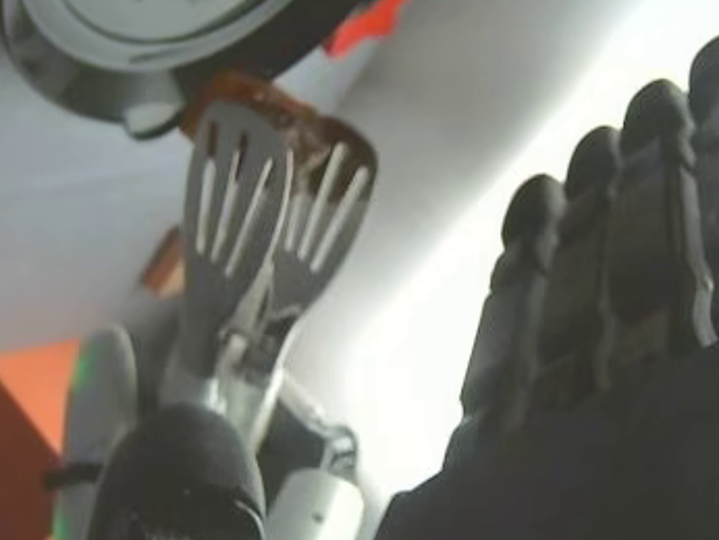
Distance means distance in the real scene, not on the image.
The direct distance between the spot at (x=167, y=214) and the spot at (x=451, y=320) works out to 19.2 centimetres.
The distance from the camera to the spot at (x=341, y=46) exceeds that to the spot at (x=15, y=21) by 13.9 centimetres.
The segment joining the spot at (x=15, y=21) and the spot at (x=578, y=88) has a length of 27.6 centimetres.
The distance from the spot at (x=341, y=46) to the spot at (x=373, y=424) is 30.2 centimetres.
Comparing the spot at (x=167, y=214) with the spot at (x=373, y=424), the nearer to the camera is the spot at (x=167, y=214).
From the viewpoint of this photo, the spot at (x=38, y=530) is 42.5 centimetres away.
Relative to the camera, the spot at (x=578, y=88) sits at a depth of 38.6 centimetres.
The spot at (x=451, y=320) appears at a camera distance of 48.7 centimetres.
